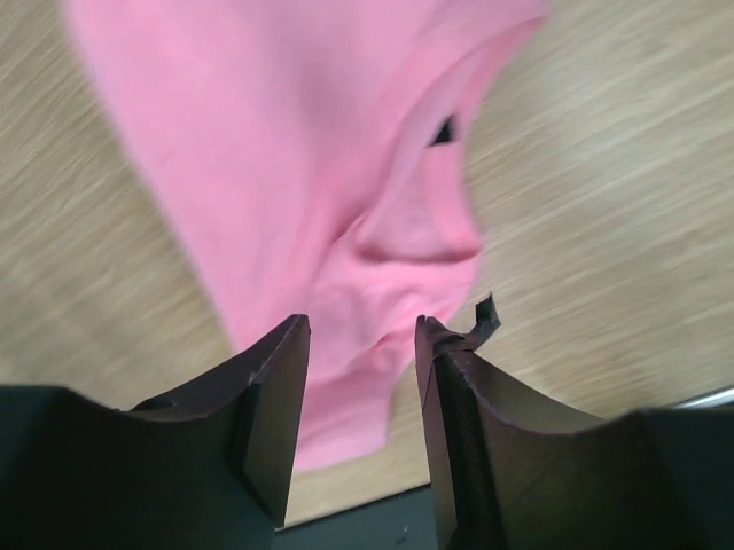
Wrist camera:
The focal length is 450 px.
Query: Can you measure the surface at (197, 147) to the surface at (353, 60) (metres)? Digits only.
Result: 0.107
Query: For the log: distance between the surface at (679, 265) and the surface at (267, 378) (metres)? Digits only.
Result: 0.277
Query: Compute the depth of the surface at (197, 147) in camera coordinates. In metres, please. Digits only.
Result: 0.271
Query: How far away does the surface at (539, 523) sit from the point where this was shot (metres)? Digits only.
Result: 0.054
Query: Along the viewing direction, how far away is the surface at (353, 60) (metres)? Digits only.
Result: 0.252
